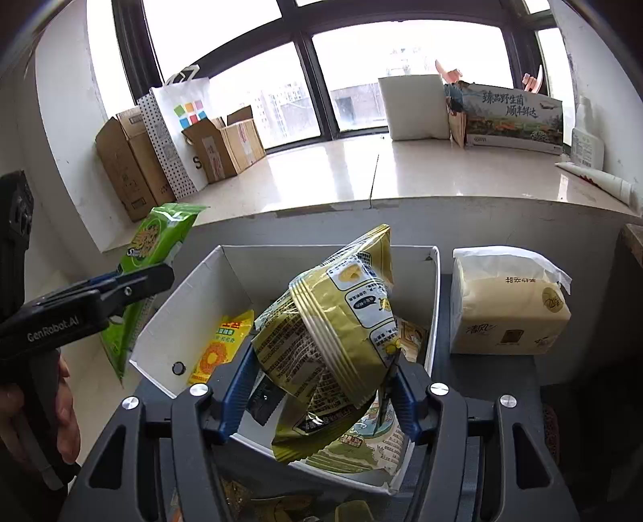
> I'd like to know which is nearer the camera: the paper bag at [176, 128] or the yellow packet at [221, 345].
the yellow packet
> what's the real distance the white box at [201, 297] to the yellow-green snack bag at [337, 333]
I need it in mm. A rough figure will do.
281 mm
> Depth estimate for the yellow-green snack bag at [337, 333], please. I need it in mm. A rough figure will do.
84 mm
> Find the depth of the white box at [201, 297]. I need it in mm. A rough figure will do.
312 mm
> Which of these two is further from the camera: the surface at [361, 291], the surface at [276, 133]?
the surface at [276, 133]
